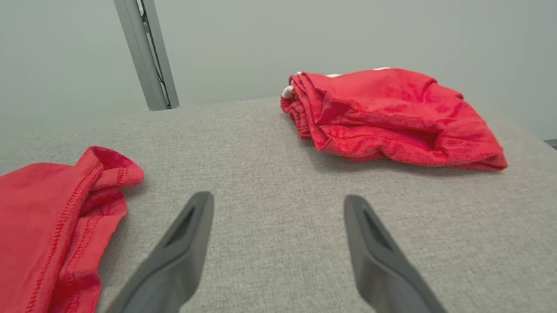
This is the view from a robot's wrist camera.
The distance from the camera to the point at [393, 311] comes out to 0.07m.
With the point at [267, 119] set to zero depth, the point at [65, 63] sits at 0.27m.
The distance from the camera to the point at [210, 94] is 0.68m.
From where the picture was taken, the point at [183, 4] is about 0.59m away.
